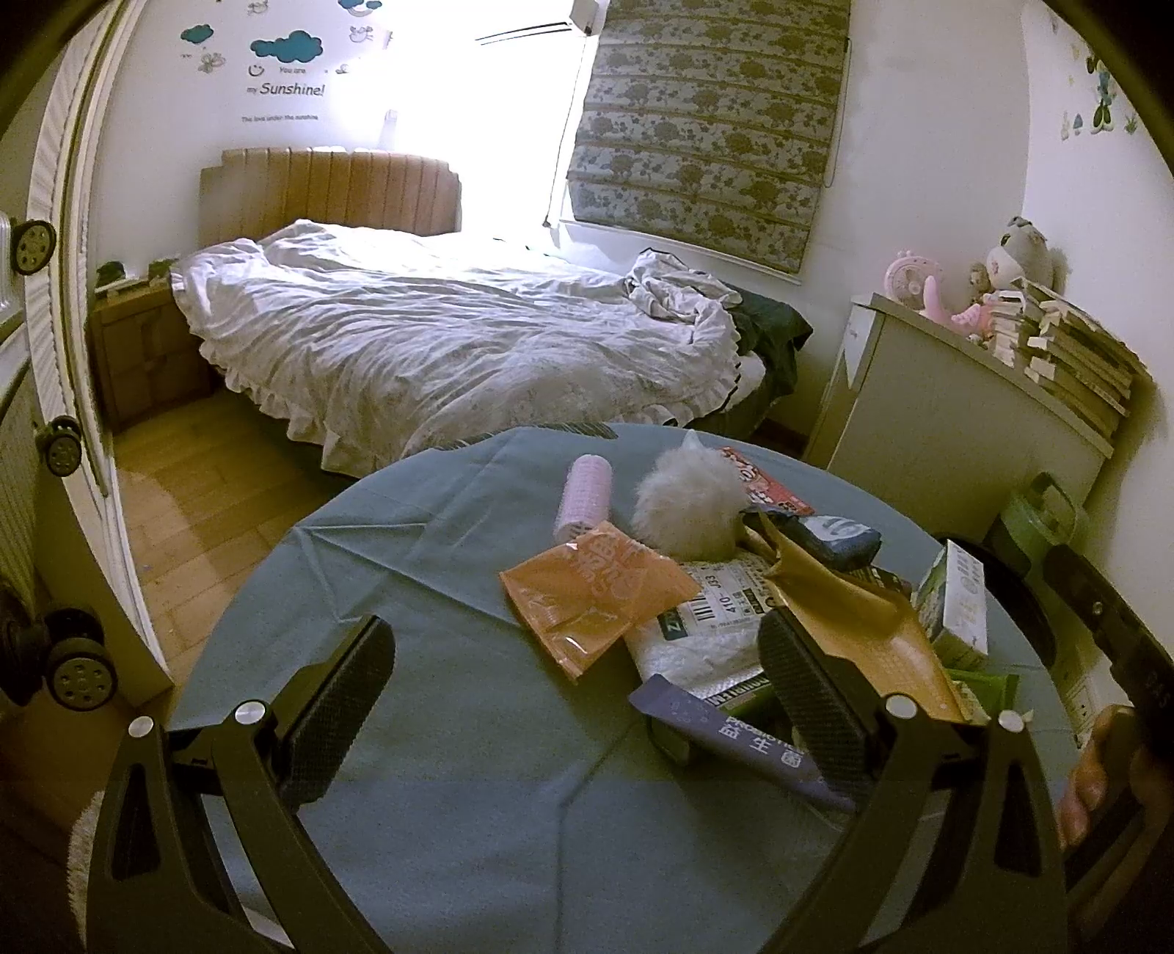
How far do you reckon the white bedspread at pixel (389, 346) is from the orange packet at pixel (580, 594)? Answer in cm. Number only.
70.3
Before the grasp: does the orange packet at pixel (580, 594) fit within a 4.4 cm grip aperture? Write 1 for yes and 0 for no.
0
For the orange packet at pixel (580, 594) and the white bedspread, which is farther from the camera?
white bedspread
